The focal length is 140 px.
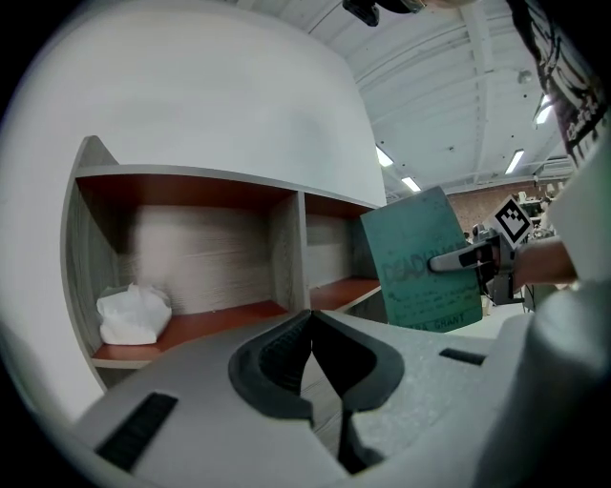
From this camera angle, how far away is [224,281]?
0.25 metres

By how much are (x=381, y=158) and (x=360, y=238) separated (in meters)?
2.20

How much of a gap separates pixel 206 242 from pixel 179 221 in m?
0.06

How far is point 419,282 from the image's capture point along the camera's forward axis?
7.91 inches

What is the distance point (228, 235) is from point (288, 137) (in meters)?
0.31

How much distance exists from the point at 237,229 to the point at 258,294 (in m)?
0.14

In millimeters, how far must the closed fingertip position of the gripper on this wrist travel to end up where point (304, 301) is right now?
103

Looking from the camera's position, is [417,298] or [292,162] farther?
[292,162]

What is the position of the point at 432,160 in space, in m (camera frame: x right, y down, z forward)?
(2.824, -1.855, 2.385)

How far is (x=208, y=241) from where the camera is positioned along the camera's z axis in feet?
0.78

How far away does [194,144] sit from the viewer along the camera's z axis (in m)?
0.21

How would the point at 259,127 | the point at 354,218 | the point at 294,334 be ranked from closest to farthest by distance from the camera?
the point at 294,334 < the point at 259,127 < the point at 354,218

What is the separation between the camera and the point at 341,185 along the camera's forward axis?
1.544 ft

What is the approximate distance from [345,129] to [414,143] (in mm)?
2634

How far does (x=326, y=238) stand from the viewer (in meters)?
0.42

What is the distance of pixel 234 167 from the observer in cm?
26.4

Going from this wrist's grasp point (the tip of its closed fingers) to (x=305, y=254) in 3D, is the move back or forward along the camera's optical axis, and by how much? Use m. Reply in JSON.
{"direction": "forward", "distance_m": 0.101}

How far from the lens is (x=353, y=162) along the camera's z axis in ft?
1.76

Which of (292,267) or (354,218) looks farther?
(354,218)

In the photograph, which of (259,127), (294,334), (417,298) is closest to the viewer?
(294,334)

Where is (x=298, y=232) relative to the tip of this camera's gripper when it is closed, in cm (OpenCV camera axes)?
(-2.3, -6.8, 10.1)

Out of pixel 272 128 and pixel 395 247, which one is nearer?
pixel 395 247

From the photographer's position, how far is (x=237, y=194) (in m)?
0.20

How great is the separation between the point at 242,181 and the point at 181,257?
183 millimetres

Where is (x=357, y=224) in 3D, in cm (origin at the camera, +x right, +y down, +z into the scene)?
(16.8, -6.0, 47.5)

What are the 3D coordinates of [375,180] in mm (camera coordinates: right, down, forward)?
(335, -308, 647)

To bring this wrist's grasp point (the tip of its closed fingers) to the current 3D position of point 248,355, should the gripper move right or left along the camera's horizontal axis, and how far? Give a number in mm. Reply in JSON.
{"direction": "left", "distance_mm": 33}
